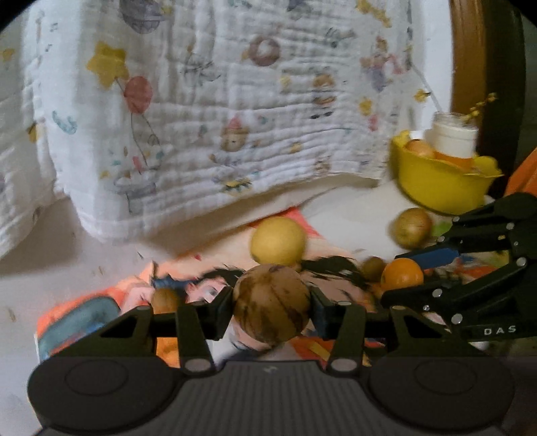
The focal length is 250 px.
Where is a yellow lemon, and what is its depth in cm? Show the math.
Location: (278, 241)
Opposite edges: (251, 238), (306, 243)
Apparent size = √((306 − 251)² + (243 − 238)²) = 55 px
Actual size ≈ 5.8 cm
Distance from the camera = focal length × actual size ÷ apparent size = 250 × 5.8 ÷ 55 = 26.4 cm
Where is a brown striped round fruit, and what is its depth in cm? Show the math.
Location: (271, 295)
Opposite edges: (234, 305), (309, 305)
Apparent size = 309 − 234 = 75 px
Actual size ≈ 4.3 cm
Distance from the camera = focal length × actual size ÷ apparent size = 250 × 4.3 ÷ 75 = 14.3 cm
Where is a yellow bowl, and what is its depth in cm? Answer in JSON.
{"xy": [435, 183], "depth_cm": 31.7}
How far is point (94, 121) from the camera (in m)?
0.11
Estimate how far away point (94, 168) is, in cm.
11.9
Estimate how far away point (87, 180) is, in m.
0.12
